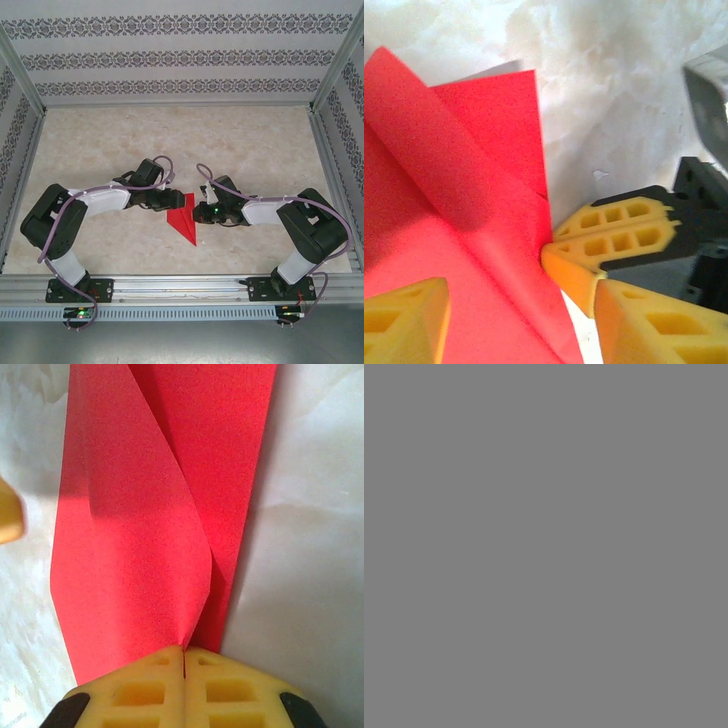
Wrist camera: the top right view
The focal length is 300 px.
Say the depth of the surface at (418,184).
The camera is 4.1 in from the surface at (418,184).
What is the Euclidean distance between the paper at pixel (418,197) and the surface at (603,113)?
It comes to 4.6 in.
If you measured straight from the surface at (485,231) to the surface at (588,235) with a ruler, what would you get?
It comes to 2.1 in.
